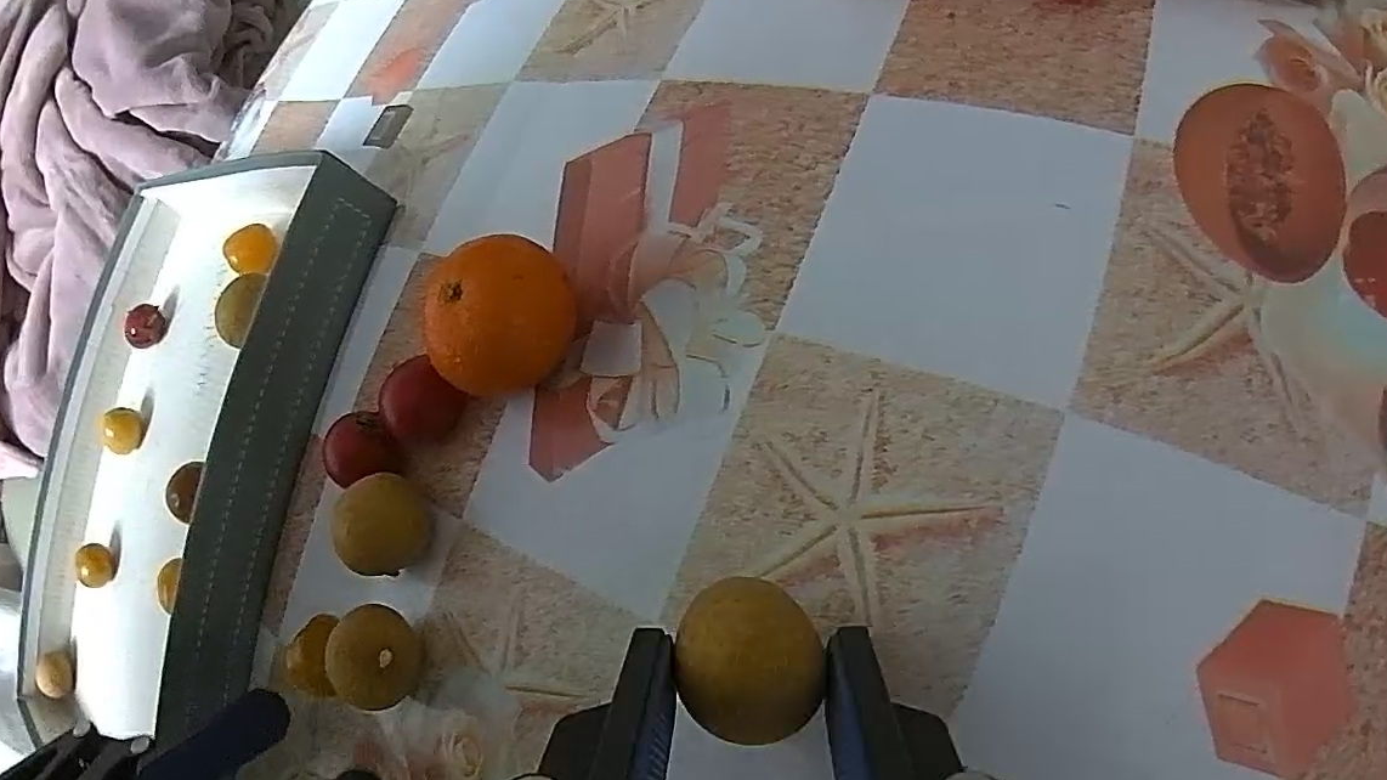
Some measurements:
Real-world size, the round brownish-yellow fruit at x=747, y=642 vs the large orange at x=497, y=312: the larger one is the large orange.
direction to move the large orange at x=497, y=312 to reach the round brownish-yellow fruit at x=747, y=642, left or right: right
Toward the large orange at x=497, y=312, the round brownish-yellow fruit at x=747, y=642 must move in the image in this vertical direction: up.
